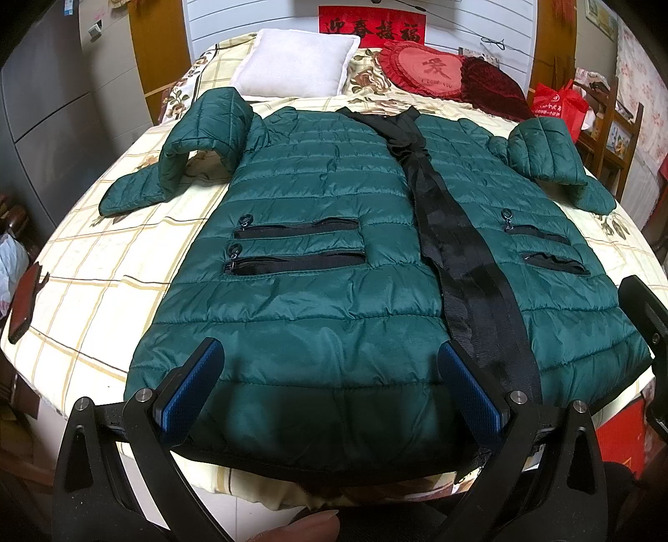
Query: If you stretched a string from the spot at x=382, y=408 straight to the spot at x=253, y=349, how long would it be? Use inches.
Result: Around 3 in.
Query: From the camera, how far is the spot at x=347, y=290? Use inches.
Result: Around 6 in.
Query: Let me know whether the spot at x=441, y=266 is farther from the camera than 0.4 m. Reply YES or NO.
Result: NO.
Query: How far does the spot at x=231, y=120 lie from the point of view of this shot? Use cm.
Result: Around 29 cm.
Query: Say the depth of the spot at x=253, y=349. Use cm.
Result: Around 14 cm.
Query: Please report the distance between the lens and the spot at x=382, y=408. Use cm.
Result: Around 11 cm.
